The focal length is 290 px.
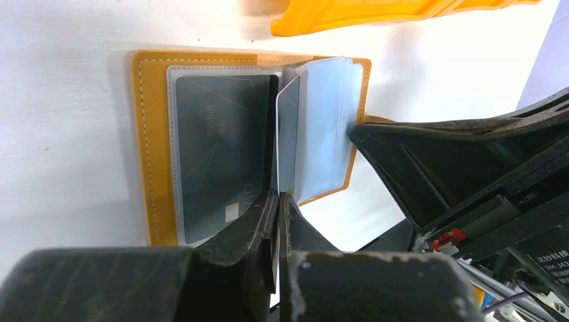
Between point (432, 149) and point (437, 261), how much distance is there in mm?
150

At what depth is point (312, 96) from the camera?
0.17 meters

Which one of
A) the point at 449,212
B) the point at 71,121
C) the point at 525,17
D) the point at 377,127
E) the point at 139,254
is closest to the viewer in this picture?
the point at 139,254

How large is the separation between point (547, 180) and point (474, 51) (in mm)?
255

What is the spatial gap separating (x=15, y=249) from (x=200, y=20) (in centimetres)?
11.3

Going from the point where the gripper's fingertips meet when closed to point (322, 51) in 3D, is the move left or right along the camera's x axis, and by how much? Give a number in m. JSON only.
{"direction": "right", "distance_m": 0.025}

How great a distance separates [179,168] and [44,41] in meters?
0.07

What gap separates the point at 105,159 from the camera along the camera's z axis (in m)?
0.12

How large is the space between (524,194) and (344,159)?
0.355 ft

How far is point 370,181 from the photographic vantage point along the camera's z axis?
0.28 meters

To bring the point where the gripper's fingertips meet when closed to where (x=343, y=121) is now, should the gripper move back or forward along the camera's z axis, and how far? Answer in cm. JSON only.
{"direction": "forward", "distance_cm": 5.0}

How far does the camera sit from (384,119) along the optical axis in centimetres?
23.9

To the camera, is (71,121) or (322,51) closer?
(71,121)

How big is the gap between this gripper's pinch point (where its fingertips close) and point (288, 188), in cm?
3.6

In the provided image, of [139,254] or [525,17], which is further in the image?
[525,17]

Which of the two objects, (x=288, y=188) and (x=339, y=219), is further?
(x=339, y=219)

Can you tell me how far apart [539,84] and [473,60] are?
1.143 feet

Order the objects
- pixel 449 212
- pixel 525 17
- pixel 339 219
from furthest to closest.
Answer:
pixel 525 17 → pixel 339 219 → pixel 449 212

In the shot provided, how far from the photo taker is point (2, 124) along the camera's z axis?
0.304 ft

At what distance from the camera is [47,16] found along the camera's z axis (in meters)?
0.09

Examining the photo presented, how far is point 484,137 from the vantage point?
14.3cm

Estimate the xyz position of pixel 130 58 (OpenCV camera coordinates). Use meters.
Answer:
(-0.060, -0.040, 0.109)

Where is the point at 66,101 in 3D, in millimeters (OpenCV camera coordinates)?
(-78, -22, 101)

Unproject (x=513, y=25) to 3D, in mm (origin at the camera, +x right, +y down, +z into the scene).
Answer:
(302, -187, 386)

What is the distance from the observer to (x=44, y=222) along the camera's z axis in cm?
11.0

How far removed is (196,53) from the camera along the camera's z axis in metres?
0.12

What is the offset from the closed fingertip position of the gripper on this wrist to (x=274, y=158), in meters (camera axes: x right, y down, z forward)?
(-0.003, -0.020, 0.023)
